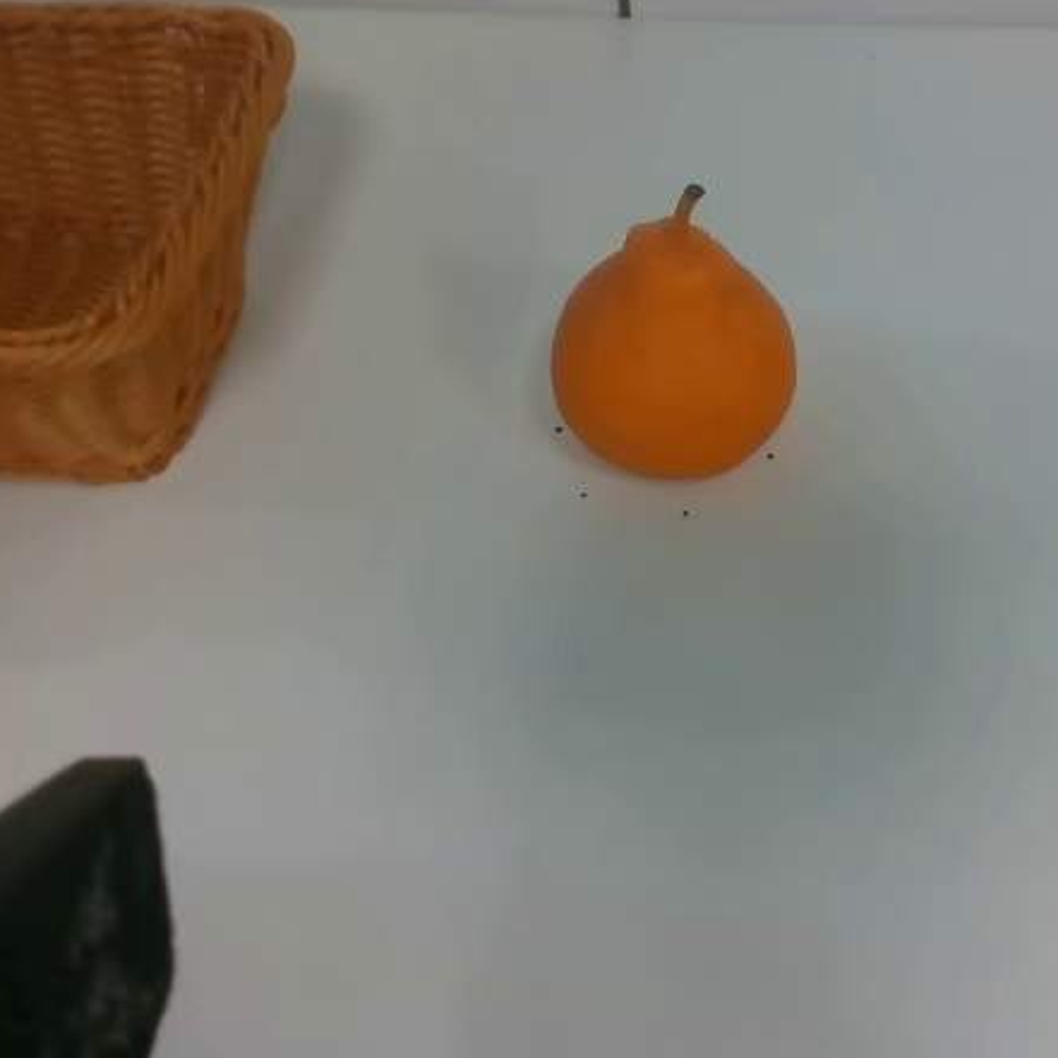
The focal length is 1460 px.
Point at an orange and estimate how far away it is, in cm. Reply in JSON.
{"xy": [677, 353], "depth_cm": 46.4}
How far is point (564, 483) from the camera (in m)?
0.503
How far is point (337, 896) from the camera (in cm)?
40.8
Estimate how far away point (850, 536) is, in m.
0.483
